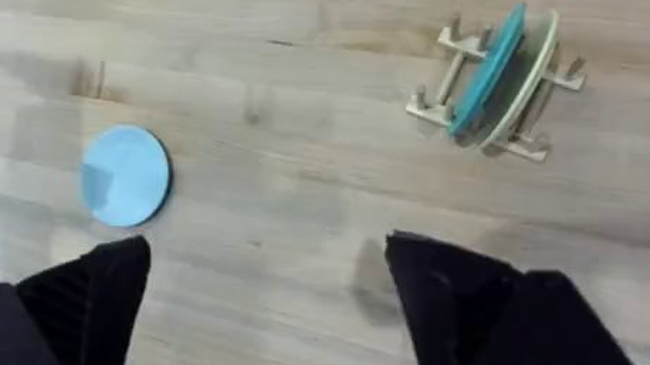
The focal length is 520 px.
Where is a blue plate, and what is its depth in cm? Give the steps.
Position in the image: (127, 176)
Edge pixels: (126, 125), (126, 227)
Apparent size = 227 - 125 = 102 px
Real size ~ 11.6 cm
Depth = focal length * real size / apparent size = 520 * 11.6 / 102 = 59.1 cm
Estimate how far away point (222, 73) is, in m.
0.562
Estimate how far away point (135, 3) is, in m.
0.602
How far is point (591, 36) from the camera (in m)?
0.452
